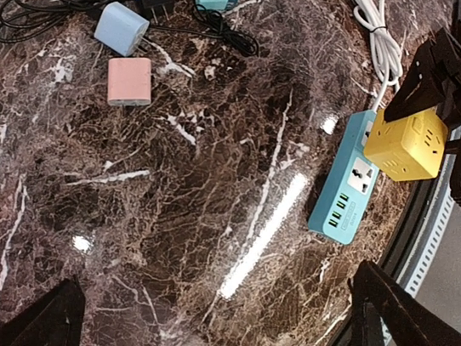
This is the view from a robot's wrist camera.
If the image is rotated 180 degrees, which side of the black adapter seen at <154, 1> does the teal power strip seen at <343, 201> end up on: right or left?
Left
If someone viewed this photo upside down, would the yellow cube adapter seen at <405, 146> look higher than the black adapter seen at <154, 1> to them?
Yes
Mirror the photo across its vertical centre line. From the black adapter seen at <154, 1>, which way is the teal power strip seen at <343, 201> now, left or right?
Left
Which of the yellow cube adapter seen at <405, 146> or the teal power strip seen at <343, 201> sits with a smaller gap to the image's upper border?
The yellow cube adapter
If you index the photo as a matrix with rows counted from the top, does the teal power strip seen at <343, 201> sit in a later row than the black adapter seen at <154, 1>?
Yes
